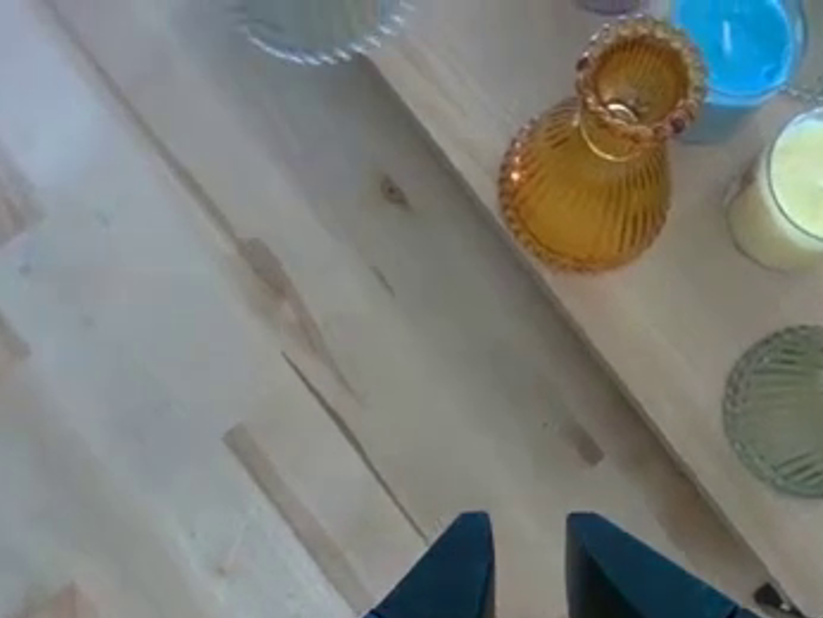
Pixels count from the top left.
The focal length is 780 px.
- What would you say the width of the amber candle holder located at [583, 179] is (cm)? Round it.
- ~5 centimeters
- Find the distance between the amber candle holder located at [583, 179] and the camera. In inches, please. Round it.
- ~11 inches
